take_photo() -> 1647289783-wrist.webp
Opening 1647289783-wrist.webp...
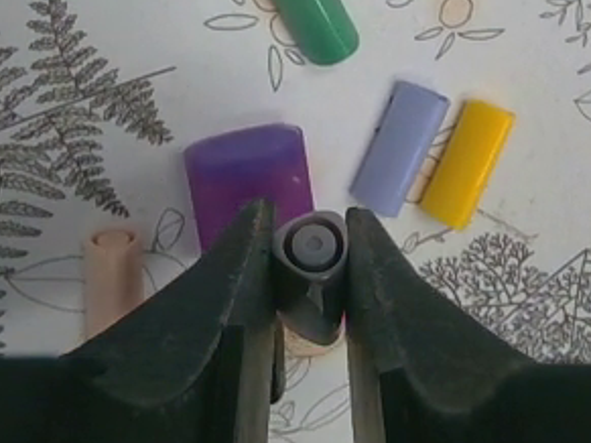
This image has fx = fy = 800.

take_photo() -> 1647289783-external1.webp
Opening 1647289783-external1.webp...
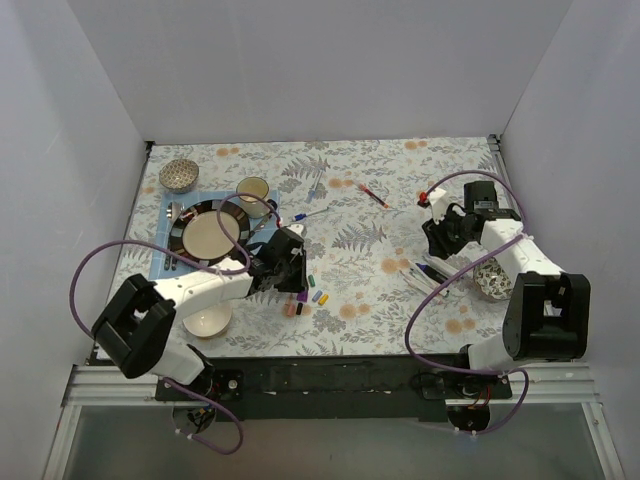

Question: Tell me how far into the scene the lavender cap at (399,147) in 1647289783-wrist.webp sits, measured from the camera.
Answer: Around 7.2 inches.

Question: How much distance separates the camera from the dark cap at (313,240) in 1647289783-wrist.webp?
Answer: Its depth is about 4.9 inches.

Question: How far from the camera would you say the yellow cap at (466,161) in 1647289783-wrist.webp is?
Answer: 7.4 inches, roughly.

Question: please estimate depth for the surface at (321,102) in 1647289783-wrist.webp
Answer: Estimated at 7.0 inches.

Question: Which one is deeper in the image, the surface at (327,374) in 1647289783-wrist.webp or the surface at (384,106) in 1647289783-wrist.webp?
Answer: The more distant is the surface at (327,374) in 1647289783-wrist.webp.

